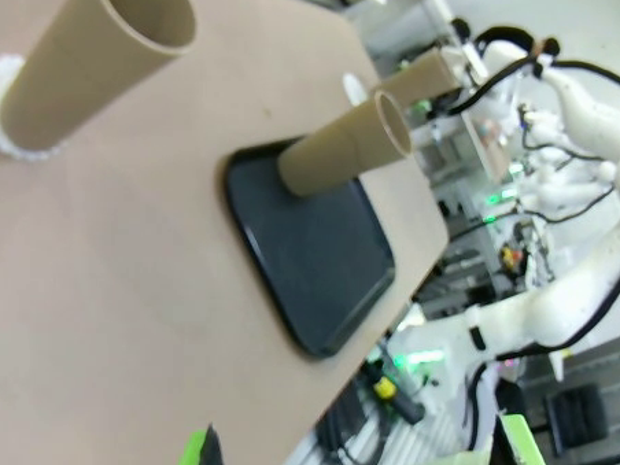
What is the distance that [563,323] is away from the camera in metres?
0.903

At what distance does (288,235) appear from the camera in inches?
23.96

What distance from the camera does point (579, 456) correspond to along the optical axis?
3309 millimetres

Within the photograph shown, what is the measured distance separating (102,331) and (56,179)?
0.127 m

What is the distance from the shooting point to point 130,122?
0.454 metres

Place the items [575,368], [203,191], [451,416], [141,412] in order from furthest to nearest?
[575,368]
[451,416]
[203,191]
[141,412]

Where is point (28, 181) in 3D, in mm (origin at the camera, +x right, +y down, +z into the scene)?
(-216, -42, 341)

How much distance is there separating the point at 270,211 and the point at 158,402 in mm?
286

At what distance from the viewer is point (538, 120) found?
221.1 centimetres

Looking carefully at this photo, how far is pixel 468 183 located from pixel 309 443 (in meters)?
2.134

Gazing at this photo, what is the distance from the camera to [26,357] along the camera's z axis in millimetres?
295

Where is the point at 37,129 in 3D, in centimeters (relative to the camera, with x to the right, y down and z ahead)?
(-19.9, -7.8, 32.5)

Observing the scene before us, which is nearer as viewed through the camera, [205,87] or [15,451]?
[15,451]

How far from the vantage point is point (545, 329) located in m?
0.923

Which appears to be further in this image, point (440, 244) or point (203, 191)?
point (440, 244)

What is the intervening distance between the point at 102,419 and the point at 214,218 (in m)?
0.243

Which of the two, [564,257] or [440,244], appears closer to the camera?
[440,244]

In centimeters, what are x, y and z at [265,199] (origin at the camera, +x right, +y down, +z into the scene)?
(-5.3, -4.0, 59.5)

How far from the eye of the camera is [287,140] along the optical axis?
66.0 centimetres

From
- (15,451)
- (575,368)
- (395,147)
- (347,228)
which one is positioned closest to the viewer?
(15,451)

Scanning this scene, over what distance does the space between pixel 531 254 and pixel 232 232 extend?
2.527m

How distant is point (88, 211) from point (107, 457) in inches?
7.64

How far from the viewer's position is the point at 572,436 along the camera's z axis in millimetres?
3096
